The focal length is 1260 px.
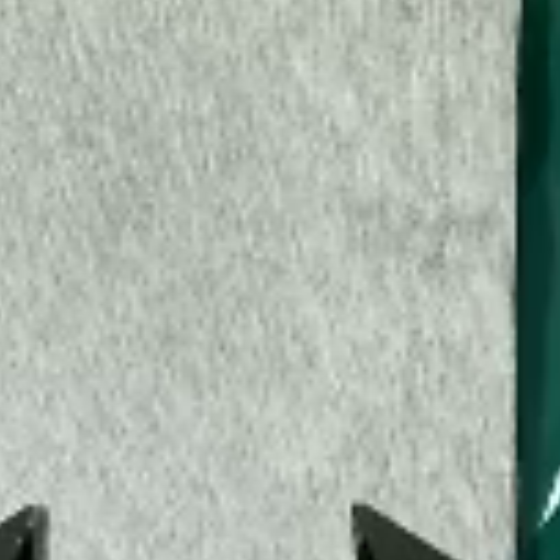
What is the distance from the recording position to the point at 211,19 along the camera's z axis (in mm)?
248

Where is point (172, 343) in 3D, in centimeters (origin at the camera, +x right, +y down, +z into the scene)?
(-2.3, 1.4, 27.2)

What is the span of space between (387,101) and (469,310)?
44mm

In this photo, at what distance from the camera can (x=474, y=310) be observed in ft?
0.834

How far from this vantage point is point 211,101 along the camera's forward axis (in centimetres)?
25.3

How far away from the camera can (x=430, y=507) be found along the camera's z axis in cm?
27.0

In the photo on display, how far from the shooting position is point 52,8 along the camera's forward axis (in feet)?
0.835

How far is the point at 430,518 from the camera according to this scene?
0.271 meters

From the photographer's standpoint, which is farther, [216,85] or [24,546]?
[216,85]

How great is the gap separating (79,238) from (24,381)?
0.039 m

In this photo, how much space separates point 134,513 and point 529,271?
0.348 feet

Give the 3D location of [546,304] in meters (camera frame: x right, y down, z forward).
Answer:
(0.051, 0.005, 0.250)

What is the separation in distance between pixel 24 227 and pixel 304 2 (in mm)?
78

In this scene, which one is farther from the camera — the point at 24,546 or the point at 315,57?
the point at 315,57

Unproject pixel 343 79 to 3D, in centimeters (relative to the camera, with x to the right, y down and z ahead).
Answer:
(1.2, -3.8, 24.6)

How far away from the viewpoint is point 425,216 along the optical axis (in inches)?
9.87

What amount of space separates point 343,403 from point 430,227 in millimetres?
43

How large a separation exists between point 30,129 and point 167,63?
34 millimetres

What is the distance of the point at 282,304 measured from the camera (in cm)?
26.3

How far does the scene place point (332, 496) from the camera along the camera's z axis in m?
0.275
